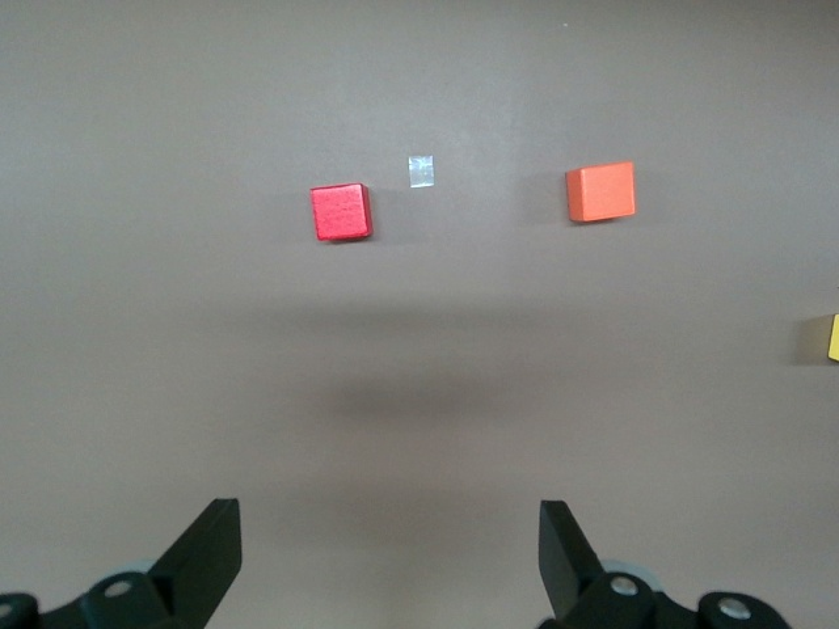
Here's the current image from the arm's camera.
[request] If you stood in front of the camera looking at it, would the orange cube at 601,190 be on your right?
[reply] no
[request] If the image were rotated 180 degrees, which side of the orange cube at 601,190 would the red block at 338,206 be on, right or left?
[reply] right
